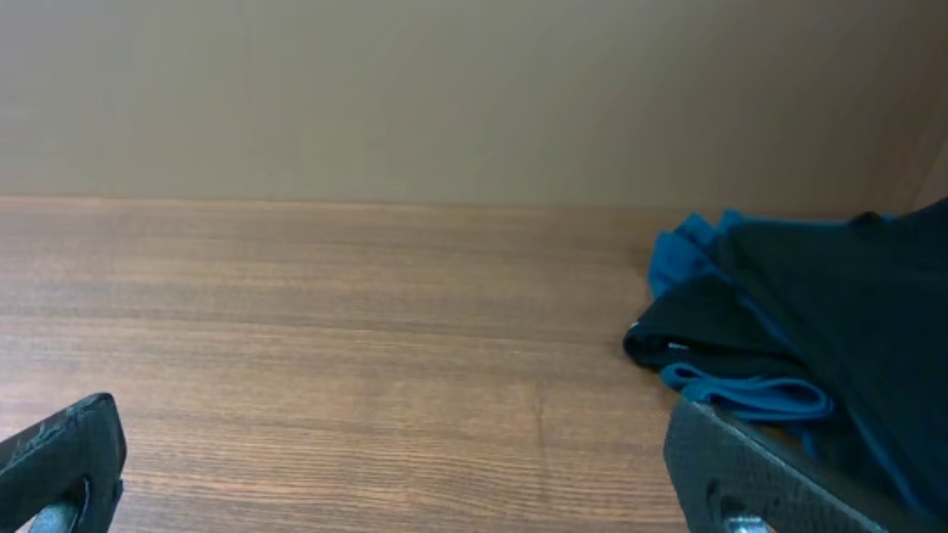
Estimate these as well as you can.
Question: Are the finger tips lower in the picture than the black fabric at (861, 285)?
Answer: Yes.

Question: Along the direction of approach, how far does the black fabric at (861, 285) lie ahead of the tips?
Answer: That'd be 10.5 in.

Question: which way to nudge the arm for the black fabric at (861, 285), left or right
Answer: Hmm, right.

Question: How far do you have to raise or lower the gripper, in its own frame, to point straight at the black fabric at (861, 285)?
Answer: You'd move 5.3 in down.

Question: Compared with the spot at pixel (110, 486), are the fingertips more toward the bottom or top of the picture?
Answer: The fingertips are nearer the top of the picture than the spot at pixel (110, 486).

